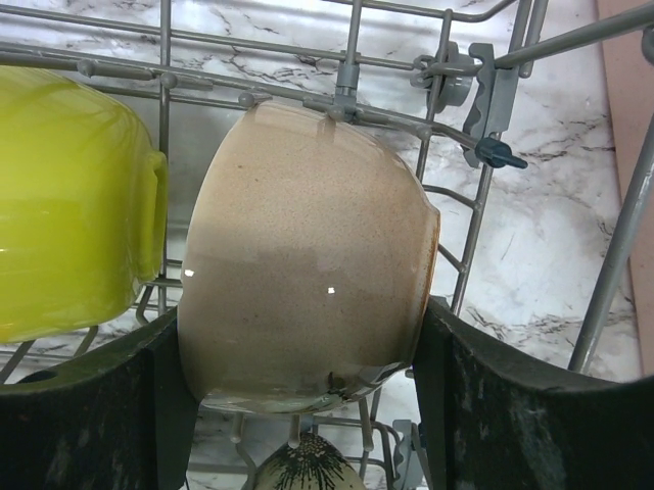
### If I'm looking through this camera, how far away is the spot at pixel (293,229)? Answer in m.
approximately 0.105 meters

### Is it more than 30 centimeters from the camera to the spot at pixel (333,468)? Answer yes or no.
no

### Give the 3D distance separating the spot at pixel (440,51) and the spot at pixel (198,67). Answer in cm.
approximately 13.7 centimeters

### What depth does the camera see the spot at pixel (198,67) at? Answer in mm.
approximately 227 millimeters

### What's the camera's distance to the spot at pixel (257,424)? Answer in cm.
approximately 29.3 centimeters

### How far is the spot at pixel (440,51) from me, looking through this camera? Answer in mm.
approximately 222 millimeters

